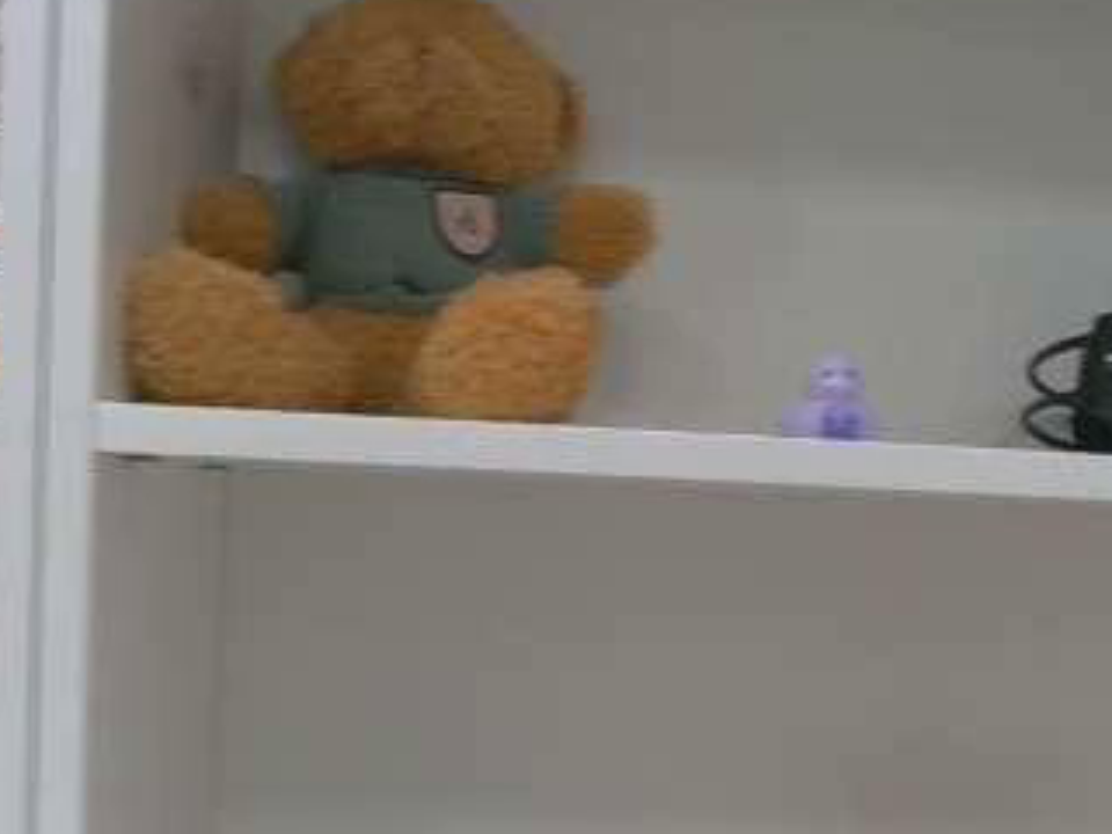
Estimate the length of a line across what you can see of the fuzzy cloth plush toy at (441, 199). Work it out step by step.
Real size ≈ 20.9 cm
Opposite edges: (201, 187), (649, 211)
Size in pixels = √((649 − 201)² + (211 − 187)²) = 449 px
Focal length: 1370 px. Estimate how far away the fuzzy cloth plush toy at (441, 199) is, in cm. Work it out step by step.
Depth = focal length × real size ÷ size in pixels = 1370 × 20.9 ÷ 449 = 63.8 cm
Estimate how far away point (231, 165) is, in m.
0.703
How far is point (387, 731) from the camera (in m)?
0.753
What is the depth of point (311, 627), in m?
0.745
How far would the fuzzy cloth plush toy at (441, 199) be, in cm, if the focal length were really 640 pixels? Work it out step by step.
Depth = focal length × real size ÷ size in pixels = 640 × 20.9 ÷ 449 = 29.8 cm
